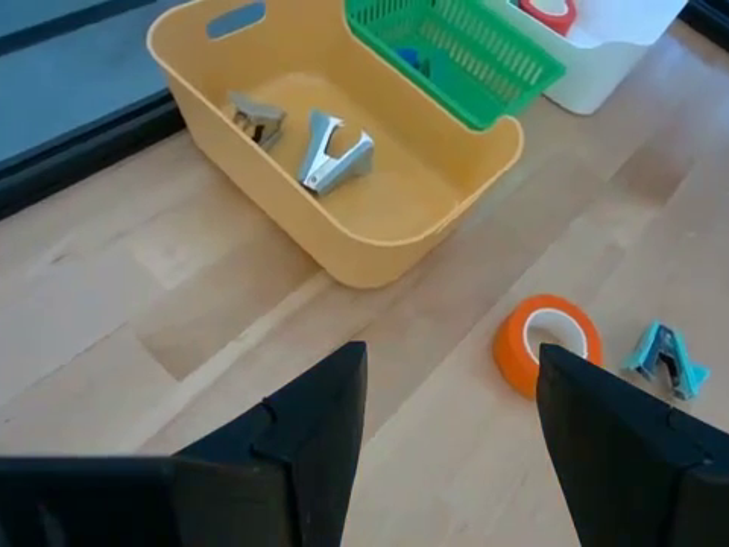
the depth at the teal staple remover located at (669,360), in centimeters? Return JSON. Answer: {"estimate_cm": 30.8}
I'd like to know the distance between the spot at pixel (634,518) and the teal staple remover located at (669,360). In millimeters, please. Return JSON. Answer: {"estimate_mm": 295}
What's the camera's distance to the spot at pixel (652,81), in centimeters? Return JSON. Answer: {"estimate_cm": 47.9}
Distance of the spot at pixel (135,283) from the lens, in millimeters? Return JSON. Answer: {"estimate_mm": 295}
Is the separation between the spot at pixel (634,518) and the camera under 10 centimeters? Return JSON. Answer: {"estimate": true}
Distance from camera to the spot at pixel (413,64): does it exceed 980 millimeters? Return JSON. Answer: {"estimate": false}
